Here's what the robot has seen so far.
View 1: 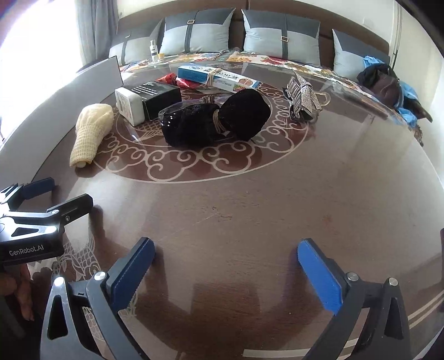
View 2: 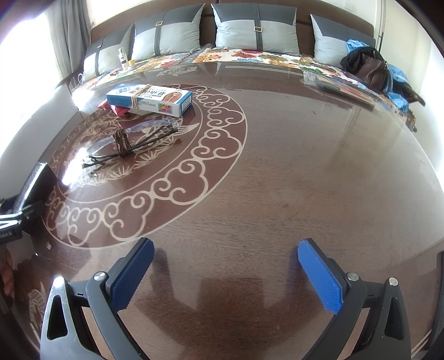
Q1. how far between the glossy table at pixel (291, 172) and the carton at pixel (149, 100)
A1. 20.0 cm.

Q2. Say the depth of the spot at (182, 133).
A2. 18.8 cm.

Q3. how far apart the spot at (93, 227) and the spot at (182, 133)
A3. 14.2 cm.

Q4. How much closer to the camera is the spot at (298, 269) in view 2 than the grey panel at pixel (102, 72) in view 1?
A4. 16.1 cm.

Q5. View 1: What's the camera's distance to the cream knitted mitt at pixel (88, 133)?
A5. 15.8 cm.

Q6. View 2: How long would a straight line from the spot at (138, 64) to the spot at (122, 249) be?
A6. 122.3 cm.

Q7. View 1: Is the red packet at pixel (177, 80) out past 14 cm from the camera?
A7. Yes.

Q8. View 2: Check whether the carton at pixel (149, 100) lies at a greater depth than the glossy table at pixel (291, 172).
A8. Yes.

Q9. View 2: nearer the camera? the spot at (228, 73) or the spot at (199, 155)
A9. The spot at (199, 155).

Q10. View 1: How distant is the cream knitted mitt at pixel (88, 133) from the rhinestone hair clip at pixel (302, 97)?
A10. 27.8 cm.

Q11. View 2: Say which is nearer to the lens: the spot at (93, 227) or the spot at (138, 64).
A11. The spot at (93, 227).

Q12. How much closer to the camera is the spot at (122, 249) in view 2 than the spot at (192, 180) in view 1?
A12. 3.6 cm.

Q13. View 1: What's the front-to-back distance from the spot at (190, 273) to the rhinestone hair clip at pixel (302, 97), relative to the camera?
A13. 7.5 cm.

